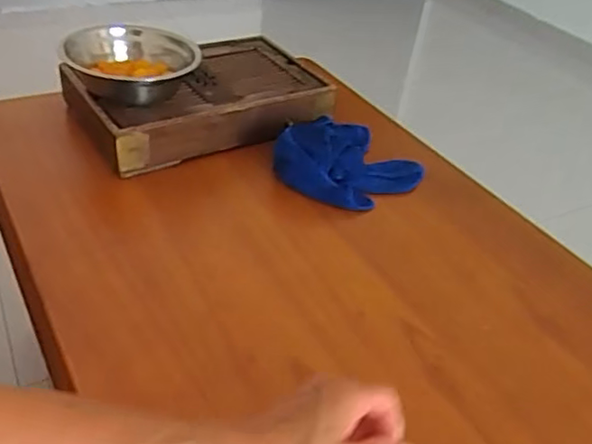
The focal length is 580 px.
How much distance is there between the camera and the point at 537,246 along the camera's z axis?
0.649 metres

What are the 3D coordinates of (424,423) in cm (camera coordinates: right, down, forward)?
(10.6, 16.7, 47.7)

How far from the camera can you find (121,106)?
29.00 inches

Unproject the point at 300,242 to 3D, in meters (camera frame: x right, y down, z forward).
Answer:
(0.005, 0.023, 0.646)

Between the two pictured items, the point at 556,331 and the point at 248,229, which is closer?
the point at 556,331

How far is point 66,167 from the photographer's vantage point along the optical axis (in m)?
0.746

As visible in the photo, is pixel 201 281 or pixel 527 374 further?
pixel 201 281

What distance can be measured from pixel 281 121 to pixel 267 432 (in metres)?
0.524

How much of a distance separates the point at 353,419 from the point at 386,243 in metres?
0.332

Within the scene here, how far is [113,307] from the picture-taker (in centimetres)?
56.6

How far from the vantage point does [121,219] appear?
0.678 metres

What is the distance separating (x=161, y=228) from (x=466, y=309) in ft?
1.130

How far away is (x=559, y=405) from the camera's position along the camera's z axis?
0.496 m

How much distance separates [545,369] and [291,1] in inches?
90.23

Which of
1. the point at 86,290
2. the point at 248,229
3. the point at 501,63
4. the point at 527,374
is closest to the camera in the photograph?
the point at 527,374

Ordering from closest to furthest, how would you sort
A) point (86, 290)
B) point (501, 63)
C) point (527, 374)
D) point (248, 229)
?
1. point (527, 374)
2. point (86, 290)
3. point (248, 229)
4. point (501, 63)

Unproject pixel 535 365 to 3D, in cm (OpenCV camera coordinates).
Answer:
(22.2, 13.3, 53.3)

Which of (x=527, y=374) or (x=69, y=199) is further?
(x=69, y=199)

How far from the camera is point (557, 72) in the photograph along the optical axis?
6.190 ft

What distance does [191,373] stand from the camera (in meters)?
0.530

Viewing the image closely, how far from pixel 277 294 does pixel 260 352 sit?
6.8 cm

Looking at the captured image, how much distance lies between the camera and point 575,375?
1.708 feet

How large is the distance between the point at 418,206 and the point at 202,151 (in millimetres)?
286
